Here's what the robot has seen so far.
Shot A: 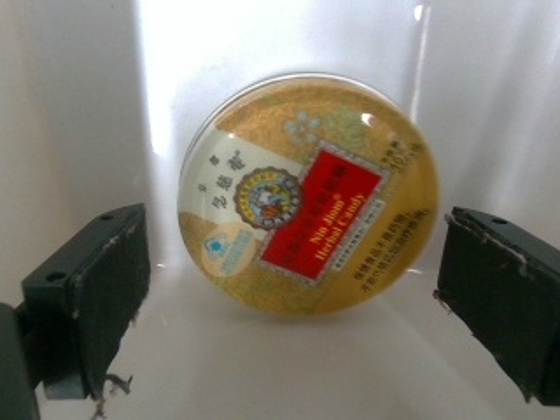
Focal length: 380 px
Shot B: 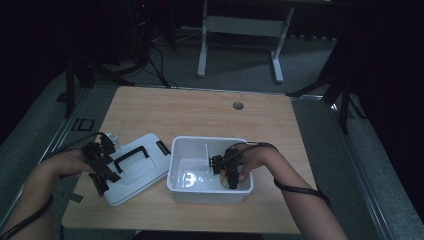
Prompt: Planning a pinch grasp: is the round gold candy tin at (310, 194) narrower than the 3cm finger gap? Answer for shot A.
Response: no

